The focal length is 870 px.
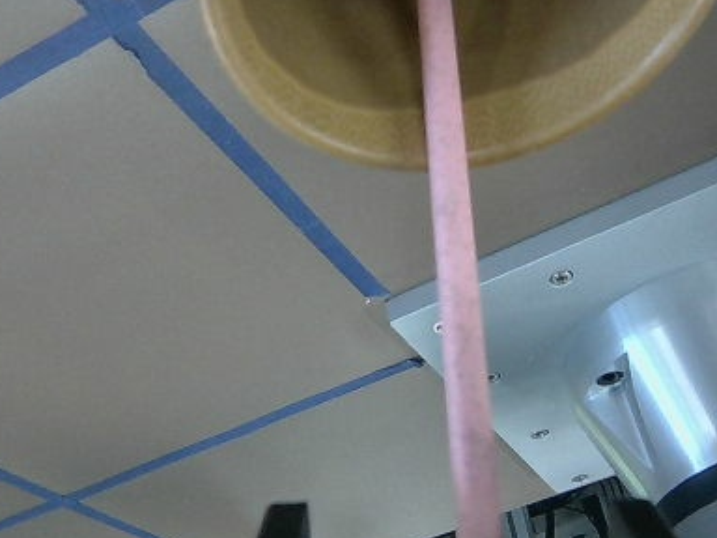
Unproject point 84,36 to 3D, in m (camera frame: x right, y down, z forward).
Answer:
(-0.086, -0.073, 0.275)

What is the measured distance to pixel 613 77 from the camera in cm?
14.9

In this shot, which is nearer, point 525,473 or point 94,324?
point 94,324

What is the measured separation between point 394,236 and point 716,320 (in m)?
0.15

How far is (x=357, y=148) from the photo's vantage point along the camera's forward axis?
15.1cm

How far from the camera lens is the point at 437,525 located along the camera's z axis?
0.64 meters

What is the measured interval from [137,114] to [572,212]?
0.19 meters

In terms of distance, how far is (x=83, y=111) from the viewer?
0.30 meters

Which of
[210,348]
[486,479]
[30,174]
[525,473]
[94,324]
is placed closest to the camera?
[486,479]

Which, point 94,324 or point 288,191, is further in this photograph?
point 94,324

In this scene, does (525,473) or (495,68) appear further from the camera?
(525,473)

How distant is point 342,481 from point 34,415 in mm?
197

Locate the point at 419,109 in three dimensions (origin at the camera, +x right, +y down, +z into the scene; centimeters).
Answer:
(1.1, -2.9, 15.9)

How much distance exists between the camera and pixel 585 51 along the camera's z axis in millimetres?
153

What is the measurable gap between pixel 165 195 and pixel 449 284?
0.21 m

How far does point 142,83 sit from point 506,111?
17.1 cm

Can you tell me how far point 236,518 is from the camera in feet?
1.90

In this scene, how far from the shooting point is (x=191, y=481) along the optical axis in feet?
1.73

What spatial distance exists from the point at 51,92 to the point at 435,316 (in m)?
0.20

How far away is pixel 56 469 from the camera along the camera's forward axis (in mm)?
495

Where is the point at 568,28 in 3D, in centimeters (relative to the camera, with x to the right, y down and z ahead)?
(3.9, -4.5, 15.8)

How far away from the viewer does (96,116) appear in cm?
30.1

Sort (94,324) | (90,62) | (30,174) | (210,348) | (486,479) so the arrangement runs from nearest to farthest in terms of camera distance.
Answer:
1. (486,479)
2. (90,62)
3. (30,174)
4. (94,324)
5. (210,348)
